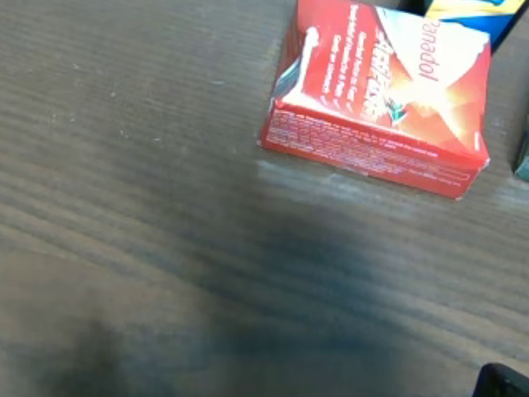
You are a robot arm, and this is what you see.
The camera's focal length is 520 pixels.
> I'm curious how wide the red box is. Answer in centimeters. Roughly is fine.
Around 8 cm
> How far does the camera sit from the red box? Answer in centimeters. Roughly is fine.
Around 20 cm
